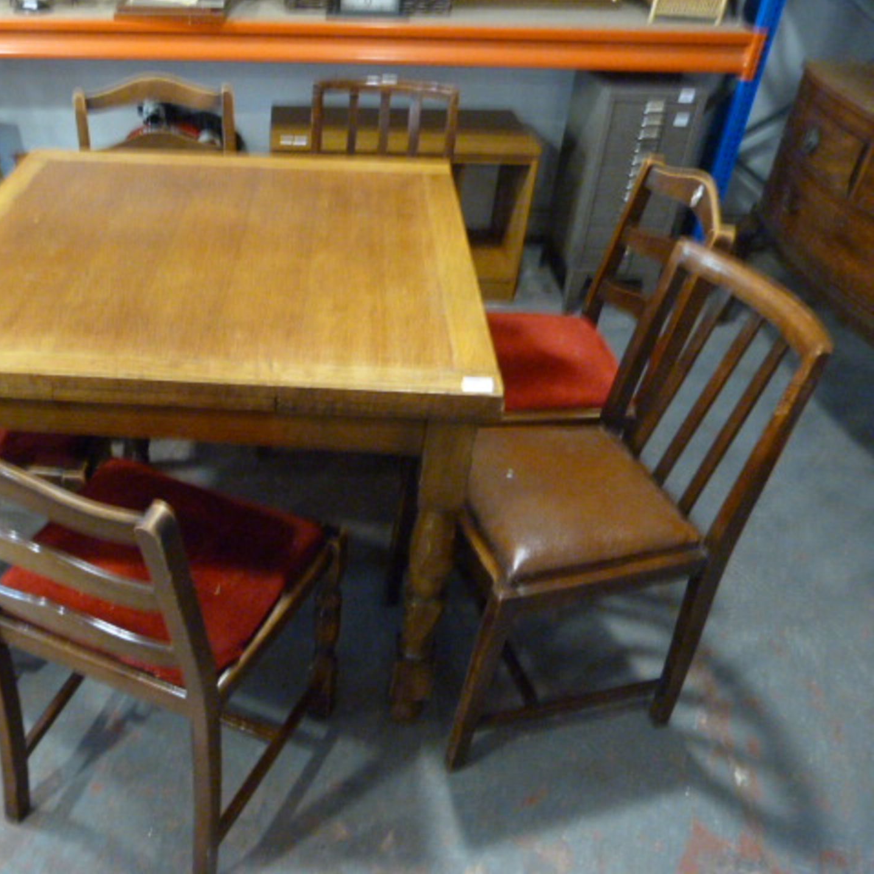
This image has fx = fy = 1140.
How much does the dining chair located at x=633, y=478 measure along its longest side? (in feet) Answer in JSON.
=> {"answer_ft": 3}
i wonder if the dining chair located at x=633, y=478 is wider than 3 feet
Answer in JSON.
=> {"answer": false}
What depth would a depth sensor at the camera report for the brown leather seat cushion located at x=567, y=501? (in feet) Answer in JSON.
=> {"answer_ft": 6}
What's the range from the camera to the red fabric seat cushion located at x=212, y=549? (in feet) Answer in JSON.
=> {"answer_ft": 5}
